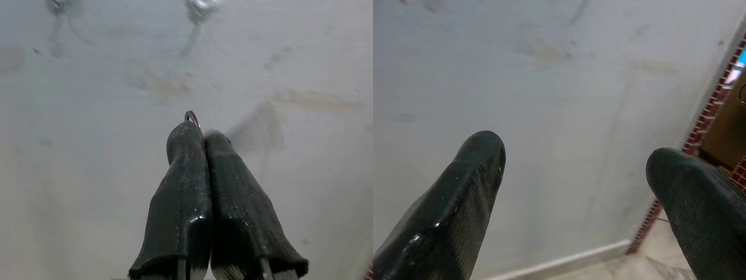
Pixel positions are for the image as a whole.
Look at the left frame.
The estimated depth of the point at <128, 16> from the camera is 41 cm.
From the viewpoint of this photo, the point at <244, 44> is 41 cm away.
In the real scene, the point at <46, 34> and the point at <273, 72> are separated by 42 cm, point to point.
